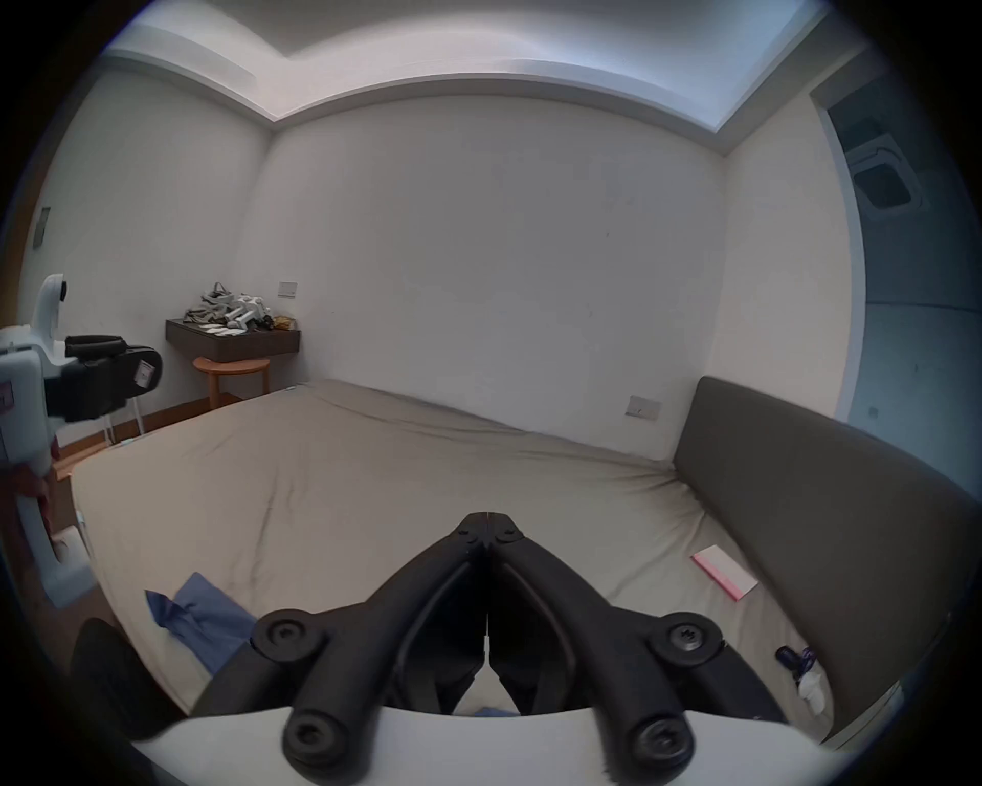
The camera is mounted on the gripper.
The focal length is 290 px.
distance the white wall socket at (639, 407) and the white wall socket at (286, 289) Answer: ~2.209 m
